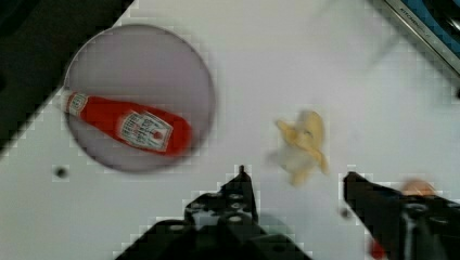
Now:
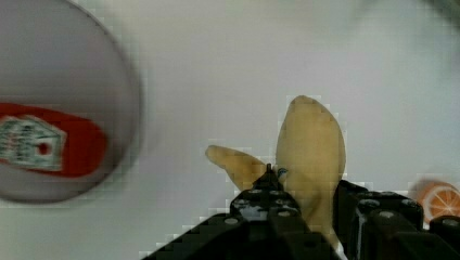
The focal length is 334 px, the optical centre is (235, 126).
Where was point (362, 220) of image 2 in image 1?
on the gripper
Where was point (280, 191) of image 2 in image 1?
on the gripper
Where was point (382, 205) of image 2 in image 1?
on the gripper
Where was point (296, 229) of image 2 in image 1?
on the gripper
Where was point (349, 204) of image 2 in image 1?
on the gripper
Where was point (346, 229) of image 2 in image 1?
on the gripper
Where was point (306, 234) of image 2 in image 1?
on the gripper
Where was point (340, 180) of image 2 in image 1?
on the gripper
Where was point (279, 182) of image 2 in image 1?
on the gripper
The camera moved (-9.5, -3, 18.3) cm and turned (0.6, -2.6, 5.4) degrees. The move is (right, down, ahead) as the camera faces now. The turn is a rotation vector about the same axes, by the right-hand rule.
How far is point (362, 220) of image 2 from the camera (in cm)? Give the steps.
In image 1: it moves with the camera, so can't triangulate
Depth ≈ 12.3 cm
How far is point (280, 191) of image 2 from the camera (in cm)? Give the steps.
In image 1: it moves with the camera, so can't triangulate
Depth ≈ 13.8 cm
